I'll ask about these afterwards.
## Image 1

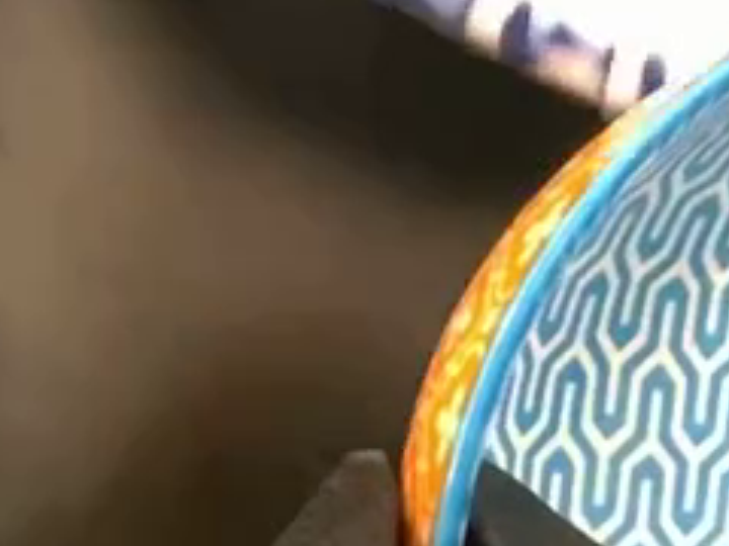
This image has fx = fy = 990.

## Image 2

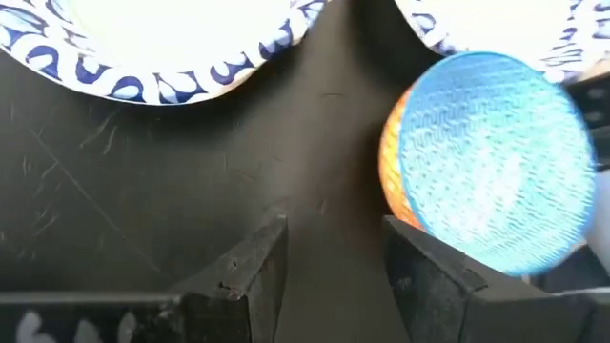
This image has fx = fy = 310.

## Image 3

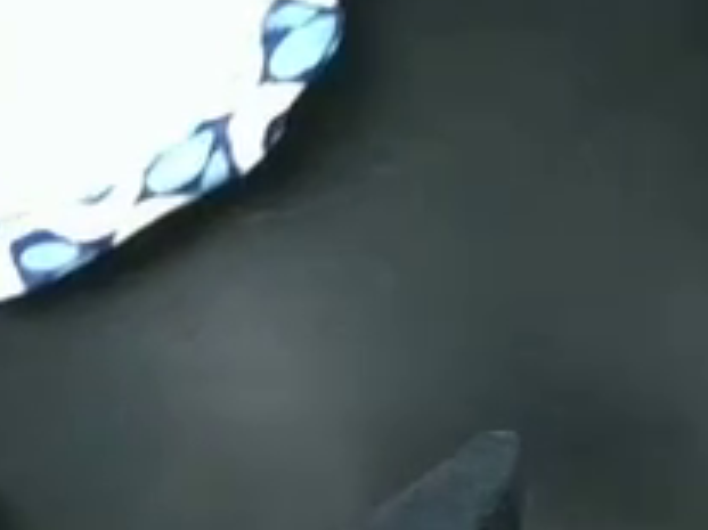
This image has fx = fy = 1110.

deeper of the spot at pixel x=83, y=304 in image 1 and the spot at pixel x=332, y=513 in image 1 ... spot at pixel x=83, y=304 in image 1
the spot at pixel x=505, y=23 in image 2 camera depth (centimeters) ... 24
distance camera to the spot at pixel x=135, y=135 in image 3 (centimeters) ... 30
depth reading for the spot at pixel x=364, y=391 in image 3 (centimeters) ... 29
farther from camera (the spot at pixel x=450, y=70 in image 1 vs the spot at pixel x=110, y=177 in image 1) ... spot at pixel x=450, y=70 in image 1
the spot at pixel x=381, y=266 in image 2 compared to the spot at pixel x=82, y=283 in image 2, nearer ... spot at pixel x=82, y=283 in image 2
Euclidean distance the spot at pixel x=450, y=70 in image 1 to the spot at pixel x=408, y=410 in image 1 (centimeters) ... 7
